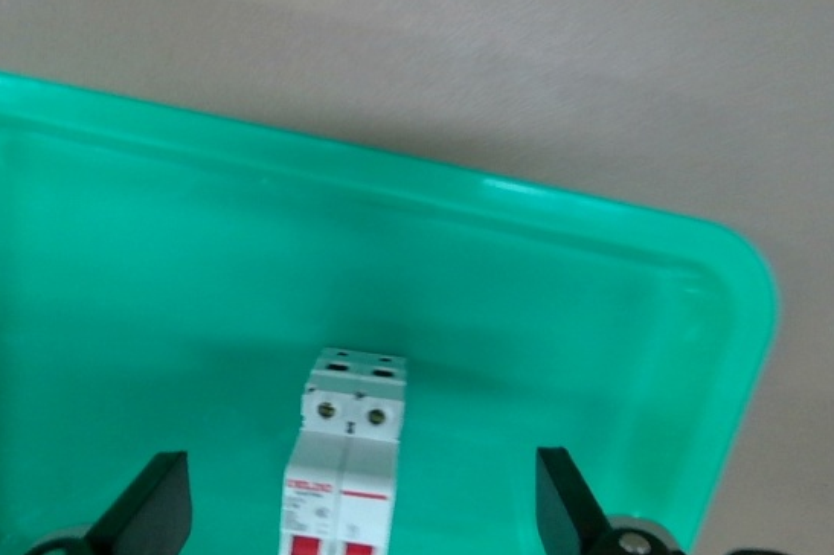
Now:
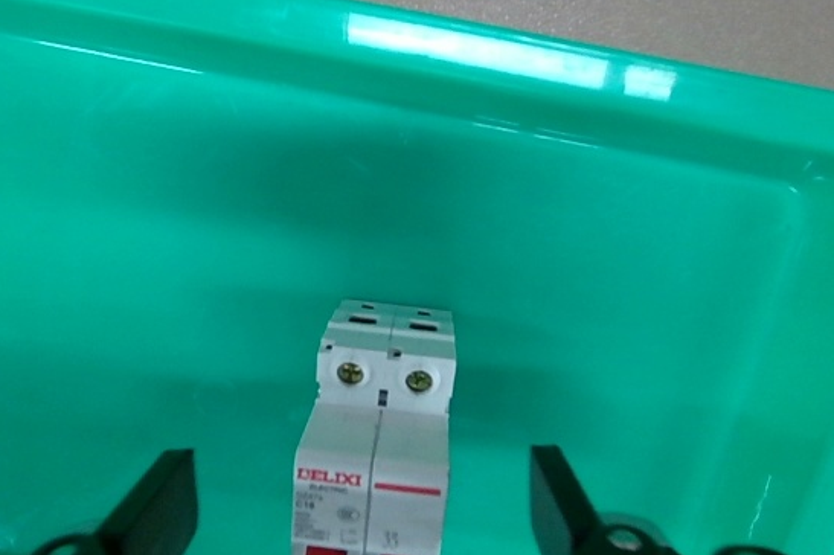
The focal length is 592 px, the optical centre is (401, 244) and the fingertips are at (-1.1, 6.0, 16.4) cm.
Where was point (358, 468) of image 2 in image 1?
[329, 480]
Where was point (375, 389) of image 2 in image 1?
[344, 421]
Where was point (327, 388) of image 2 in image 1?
[309, 419]
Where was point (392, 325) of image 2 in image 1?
[359, 372]
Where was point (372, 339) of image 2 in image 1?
[344, 383]
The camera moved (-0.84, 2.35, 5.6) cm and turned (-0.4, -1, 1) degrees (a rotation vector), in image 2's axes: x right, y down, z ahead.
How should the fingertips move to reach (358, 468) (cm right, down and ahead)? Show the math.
Same point in image 1: (329, 480)
Lens distortion: small, but there's too little parallax to triangulate reliably
Depth by eye: about 13.1 cm
Right of the camera = (x - centre x) * depth / focal length = (358 - 401) * 13.1 / 592 = -1.0 cm
Down from the camera = (y - centre y) * depth / focal length = (468 - 244) * 13.1 / 592 = 5.0 cm
Offset = (right, down, depth) - fingertips = (-1.0, 5.0, 13.1) - (-1.1, 6.0, 16.4) = (0.1, -1.0, -3.3) cm
If I closed now, would that point be between the fingertips? maybe
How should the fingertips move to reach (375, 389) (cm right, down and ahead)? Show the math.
Same point in image 1: (344, 421)
Lens distortion: small
Corrected for the turn = (344, 421) rotated by (0.4, 1, -1) degrees = (358, 417)
Disparity in y = 417 - 389 = 28 px
Pixels from centre = 417 - 244 = 173 px
Depth = (focal length * move down - pixels from centre * move ahead) / disparity = (592 * 2.35 - 173 * 5.6) / 28 = (1391.2 - 968.8) / 28 = 422.4 / 28 = 15.1 cm
Right of the camera = (x - centre x) * depth / focal length = (375 - 401) * 15.1 / 592 = -0.7 cm
Down from the camera = (y - centre y) * depth / focal length = (389 - 244) * 15.1 / 592 = 3.7 cm
Offset = (right, down, depth) - fingertips = (-0.7, 3.7, 15.1) - (-1.1, 6.0, 16.4) = (0.4, -2.3, -1.3) cm
If I closed now, would that point be between the fingertips? no
